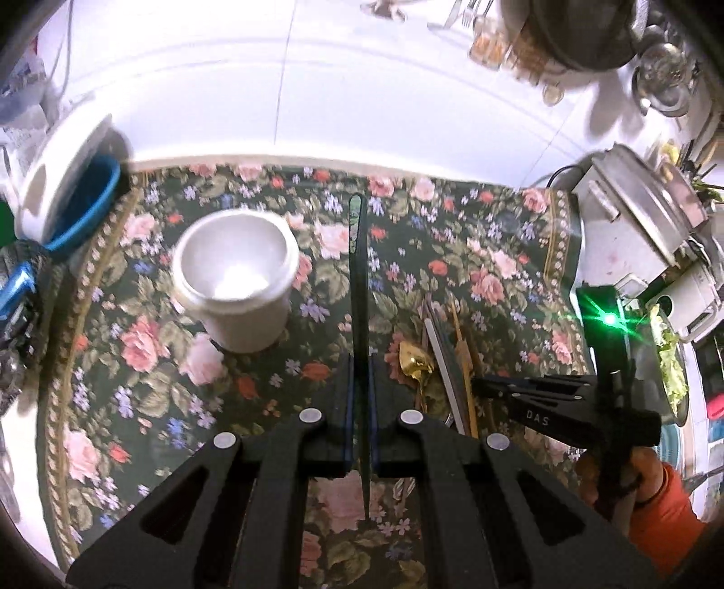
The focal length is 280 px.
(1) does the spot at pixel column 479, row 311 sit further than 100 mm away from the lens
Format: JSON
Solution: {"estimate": true}
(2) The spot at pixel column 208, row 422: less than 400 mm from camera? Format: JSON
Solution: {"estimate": true}
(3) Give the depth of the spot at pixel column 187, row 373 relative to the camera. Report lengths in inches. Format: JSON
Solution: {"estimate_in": 7.9}
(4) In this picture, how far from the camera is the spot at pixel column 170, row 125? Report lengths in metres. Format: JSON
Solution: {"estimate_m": 0.257}
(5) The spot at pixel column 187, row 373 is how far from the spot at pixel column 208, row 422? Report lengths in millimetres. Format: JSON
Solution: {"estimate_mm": 47}
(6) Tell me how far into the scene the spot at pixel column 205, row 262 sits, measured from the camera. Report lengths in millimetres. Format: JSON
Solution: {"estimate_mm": 184}
